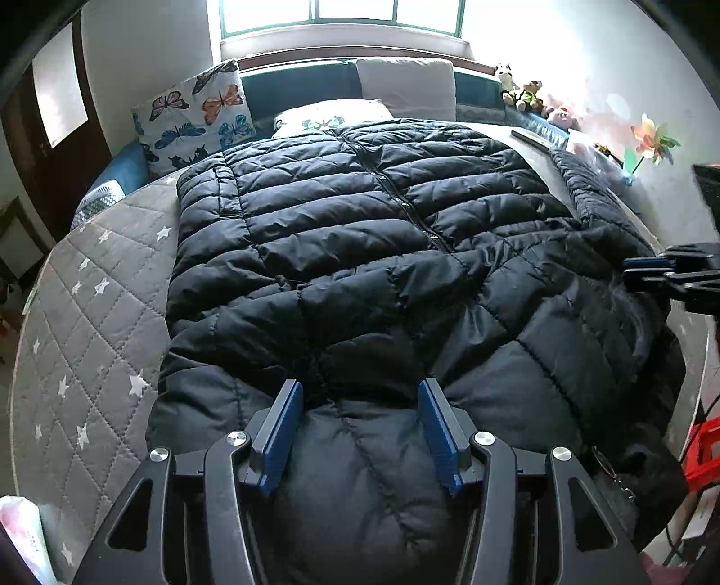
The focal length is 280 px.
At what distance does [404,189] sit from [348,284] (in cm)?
18.2

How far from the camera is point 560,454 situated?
6.0 cm

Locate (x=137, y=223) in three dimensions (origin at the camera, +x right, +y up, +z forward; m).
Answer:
(-0.350, 0.138, 0.312)

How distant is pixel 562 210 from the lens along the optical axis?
27.1 cm

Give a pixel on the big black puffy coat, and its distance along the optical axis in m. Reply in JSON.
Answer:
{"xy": [360, 252], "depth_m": 0.211}

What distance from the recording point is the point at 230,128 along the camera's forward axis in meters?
1.215

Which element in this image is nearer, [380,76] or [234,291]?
[234,291]

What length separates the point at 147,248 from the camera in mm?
278

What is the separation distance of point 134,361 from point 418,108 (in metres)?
1.991

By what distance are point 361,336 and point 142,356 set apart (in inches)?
8.33

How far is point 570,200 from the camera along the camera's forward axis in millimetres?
372

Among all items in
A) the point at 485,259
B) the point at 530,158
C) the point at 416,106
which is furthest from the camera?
the point at 416,106

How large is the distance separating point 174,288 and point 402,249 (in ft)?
0.620

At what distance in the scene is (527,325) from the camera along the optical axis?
160 millimetres

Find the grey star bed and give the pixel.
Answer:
(90, 324)

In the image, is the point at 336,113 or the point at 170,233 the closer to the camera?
the point at 170,233

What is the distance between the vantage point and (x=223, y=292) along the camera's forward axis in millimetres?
182

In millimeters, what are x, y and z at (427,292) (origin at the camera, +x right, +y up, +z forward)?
(43, 12, 173)

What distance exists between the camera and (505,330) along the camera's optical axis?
161mm
